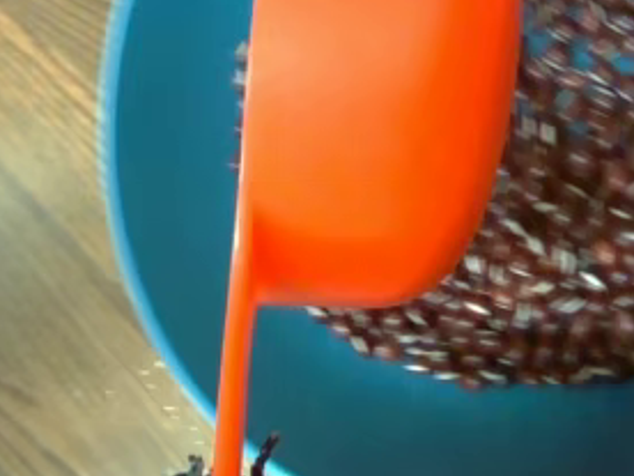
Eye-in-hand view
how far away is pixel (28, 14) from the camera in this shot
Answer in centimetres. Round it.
37
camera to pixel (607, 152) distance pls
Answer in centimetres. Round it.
17
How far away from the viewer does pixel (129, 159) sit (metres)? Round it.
0.20
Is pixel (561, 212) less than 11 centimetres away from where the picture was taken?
No.
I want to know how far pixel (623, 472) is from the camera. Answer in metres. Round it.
0.14
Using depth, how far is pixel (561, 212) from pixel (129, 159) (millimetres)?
109
